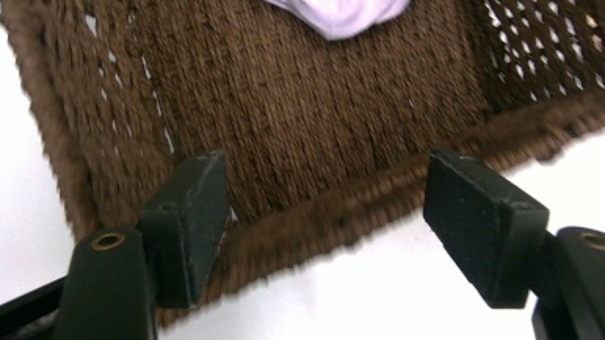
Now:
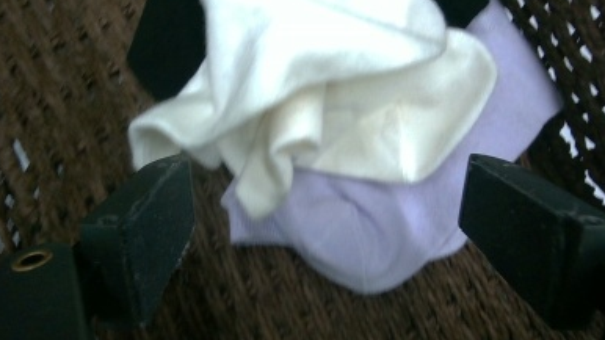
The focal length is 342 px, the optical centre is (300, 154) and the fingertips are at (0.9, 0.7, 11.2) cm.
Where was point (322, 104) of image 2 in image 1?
out of view
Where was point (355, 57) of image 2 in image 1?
out of view
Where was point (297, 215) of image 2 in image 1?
out of view
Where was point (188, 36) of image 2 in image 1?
out of view
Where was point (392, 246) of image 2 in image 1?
[353, 8]
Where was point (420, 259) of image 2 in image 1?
[369, 21]
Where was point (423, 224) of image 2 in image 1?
out of view
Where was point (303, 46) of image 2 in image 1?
out of view
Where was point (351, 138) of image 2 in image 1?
out of view
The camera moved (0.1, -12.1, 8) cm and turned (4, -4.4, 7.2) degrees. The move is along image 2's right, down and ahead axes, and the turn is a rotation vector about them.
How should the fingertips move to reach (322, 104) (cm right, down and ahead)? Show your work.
Same point in image 1: out of view, so can't triangulate
Depth by eye ≈ 13.1 cm
Right of the camera = (x - centre x) · depth / focal length = (322 - 300) · 13.1 / 342 = 0.8 cm
Down from the camera = (y - centre y) · depth / focal length = (104 - 154) · 13.1 / 342 = -1.9 cm
Offset = (right, down, depth) - fingertips = (0.8, -1.9, 13.1) - (0.9, 0.7, 11.2) = (-0.1, -2.6, 1.9) cm
If I closed now, would that point be between the fingertips? no
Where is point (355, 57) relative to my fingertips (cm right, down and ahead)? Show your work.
Same point in image 1: out of view, so can't triangulate
Depth by eye ≈ 12.5 cm
Right of the camera = (x - centre x) · depth / focal length = (355 - 300) · 12.5 / 342 = 2.0 cm
Down from the camera = (y - centre y) · depth / focal length = (57 - 154) · 12.5 / 342 = -3.5 cm
Offset = (right, down, depth) - fingertips = (2.0, -3.5, 12.5) - (0.9, 0.7, 11.2) = (1.1, -4.2, 1.3) cm
If I closed now, would that point be between the fingertips? no
